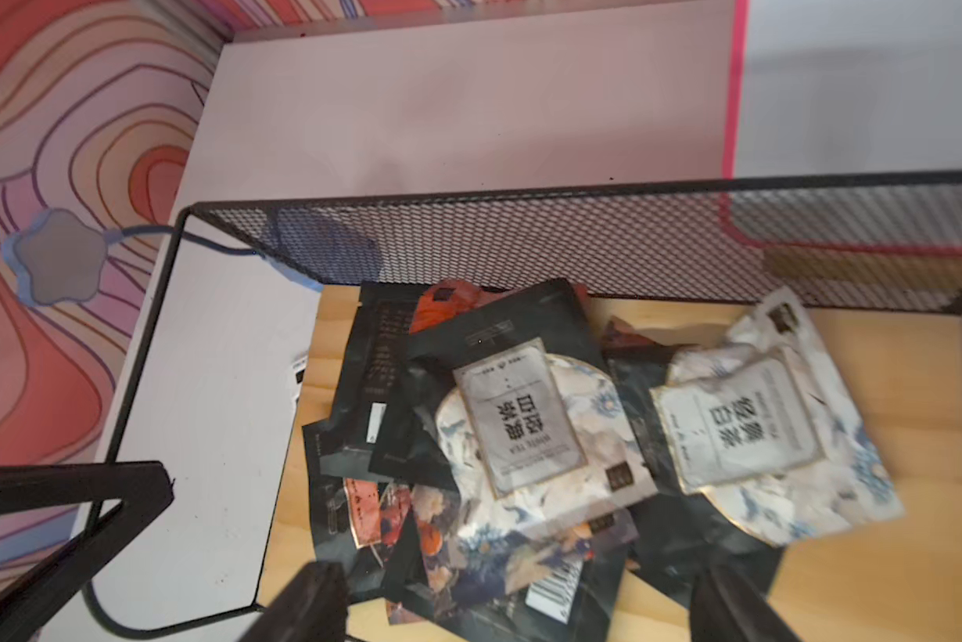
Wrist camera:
### Would you mind estimating how wide the tea bags at (534, 444) is in cm? Round it. Spell it out.
seven centimetres

### The tea bags at (534, 444) — depth in cm? Round it. Spell it out.
twenty centimetres

### How far away from the viewer does the shelf at (899, 598) sit in cm? Round it. Spell it out.
eighteen centimetres

### Distance of the shelf at (899, 598) relative to the tea bags at (534, 444) in cm? Round it. Spell it out.
thirteen centimetres

